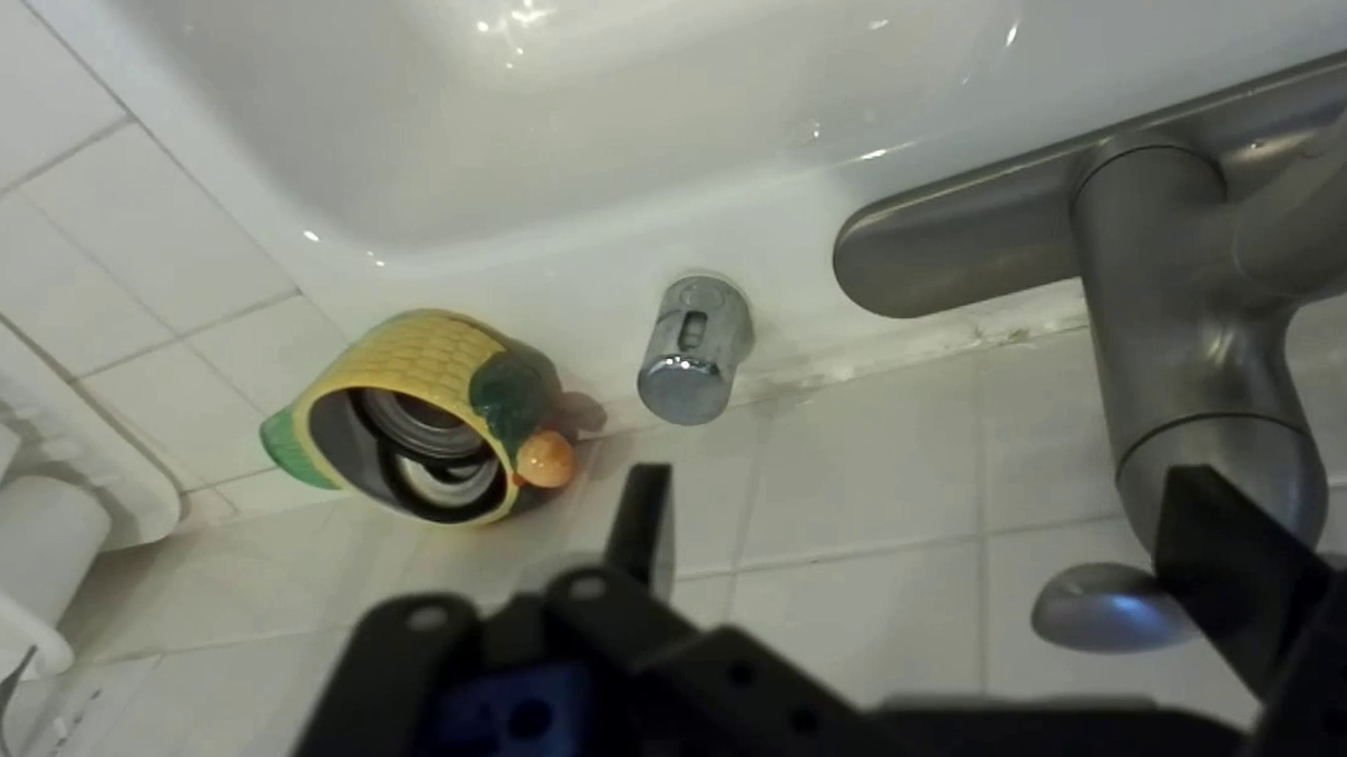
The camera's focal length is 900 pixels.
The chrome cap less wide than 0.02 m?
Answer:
No
